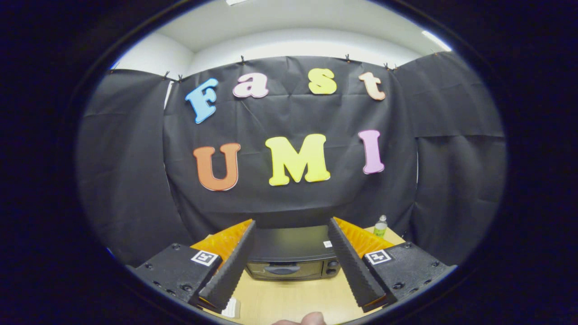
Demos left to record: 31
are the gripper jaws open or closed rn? Open
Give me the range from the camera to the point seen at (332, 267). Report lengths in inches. 14 in.
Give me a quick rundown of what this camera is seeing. A fisheye view shows a black and orange two-jaw gripper over a light wood surface, with a dark oven-like appliance ahead and a small bottle off to the right. Behind it, colorful letters spelling "Fast UMI" hang on a black cloth backdrop.
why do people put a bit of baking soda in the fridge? It helps absorb unpleasant odors.
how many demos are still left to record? 31 demos
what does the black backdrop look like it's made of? Fabric
